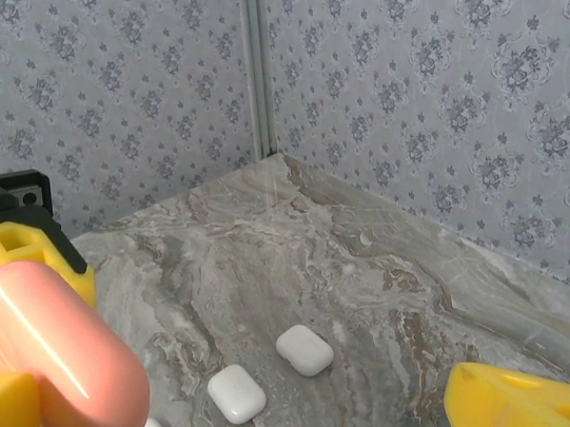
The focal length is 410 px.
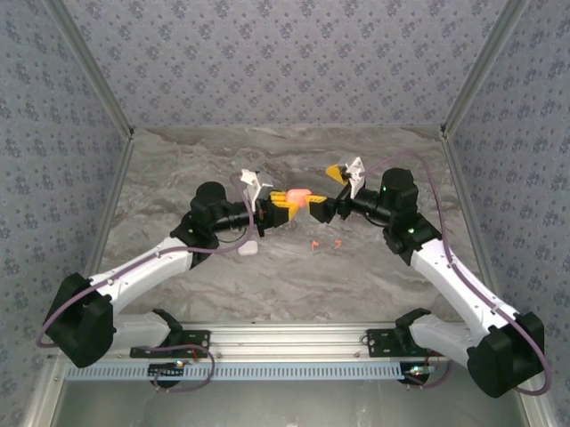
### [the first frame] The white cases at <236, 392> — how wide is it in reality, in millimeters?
44mm.

